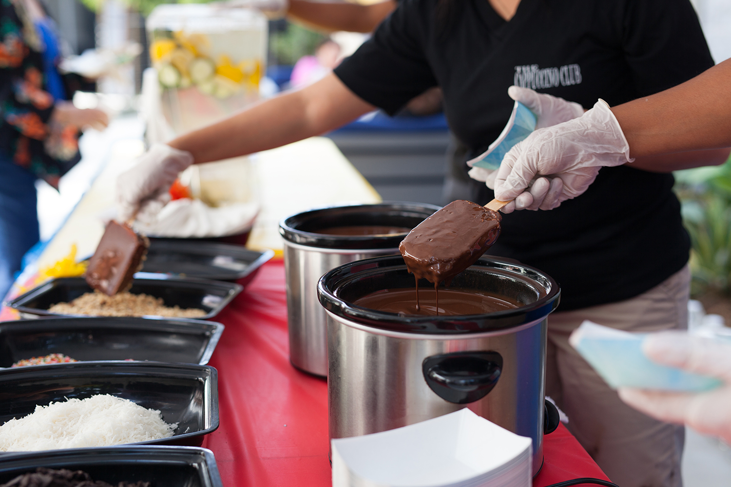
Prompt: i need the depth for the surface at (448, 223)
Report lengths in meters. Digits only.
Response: 0.845

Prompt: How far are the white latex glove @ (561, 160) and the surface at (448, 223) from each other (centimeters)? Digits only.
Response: 16.2

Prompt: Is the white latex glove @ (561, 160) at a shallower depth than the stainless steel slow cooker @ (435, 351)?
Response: no

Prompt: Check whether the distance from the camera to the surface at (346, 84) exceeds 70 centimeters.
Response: yes

